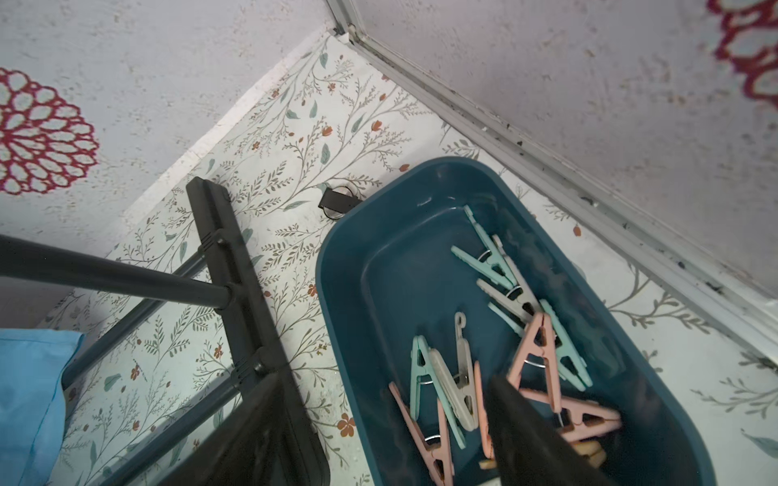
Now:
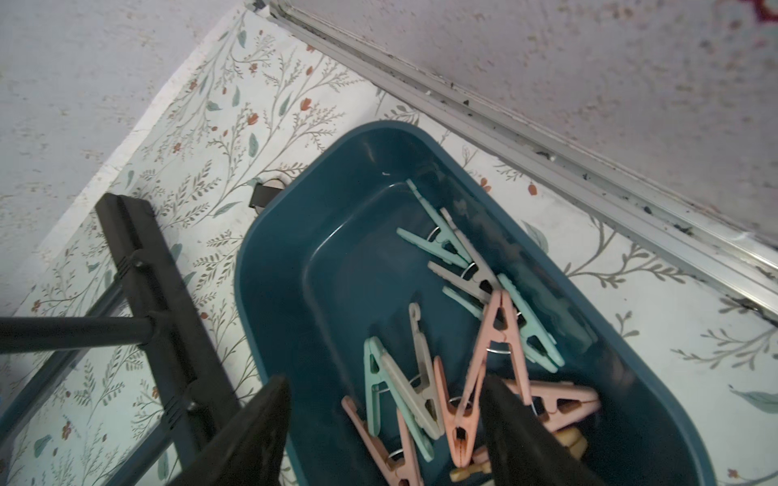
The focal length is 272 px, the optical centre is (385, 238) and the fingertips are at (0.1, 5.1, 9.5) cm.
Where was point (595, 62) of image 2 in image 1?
[646, 132]
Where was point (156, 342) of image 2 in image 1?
[231, 308]
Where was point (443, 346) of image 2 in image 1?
[482, 353]
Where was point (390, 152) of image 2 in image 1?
[456, 181]
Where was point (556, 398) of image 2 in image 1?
[582, 413]
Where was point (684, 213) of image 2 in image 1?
[717, 273]
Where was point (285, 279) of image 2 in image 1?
[350, 274]
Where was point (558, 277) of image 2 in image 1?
[600, 309]
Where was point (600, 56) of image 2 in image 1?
[651, 128]
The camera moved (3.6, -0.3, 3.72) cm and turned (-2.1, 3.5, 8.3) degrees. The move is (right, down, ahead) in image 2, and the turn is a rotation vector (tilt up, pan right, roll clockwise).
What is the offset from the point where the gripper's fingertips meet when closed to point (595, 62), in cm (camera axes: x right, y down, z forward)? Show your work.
Match in image 1: (646, 132)
Lens distortion: small, but non-square pixels can throw off triangulation
Depth by eye: about 17.8 cm
Right of the camera: about 13.8 cm
Down from the camera: about -10.7 cm
Offset = (right, down, depth) - fingertips = (13.8, -10.7, 17.8) - (0.1, 5.1, 9.5) = (13.7, -15.8, 8.3) cm
If I closed now, would that point be between the fingertips? no
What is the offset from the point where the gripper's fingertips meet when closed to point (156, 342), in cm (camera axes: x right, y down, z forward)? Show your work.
Match in image 1: (231, 308)
Lens distortion: small
Without the rotation = (231, 308) rotated by (2.1, -3.5, -8.3) degrees = (222, 323)
Parallax in x = 222 - 156 = 66 px
Pixels from centre = 222 - 385 = -163 px
Depth = (focal length * move right - pixels from centre * move ahead) / parallax = (272 * 3.6 - (-163) * 3.72) / 66 = (979.2 - (-606.36)) / 66 = 1585.56 / 66 = 24.0 cm
Right of the camera: about -20.3 cm
Down from the camera: about 8.6 cm
Offset = (right, down, depth) - fingertips = (-20.3, 8.6, 24.0) - (0.1, 5.1, 9.5) = (-20.4, 3.5, 14.5) cm
If I closed now, would that point be between the fingertips? no
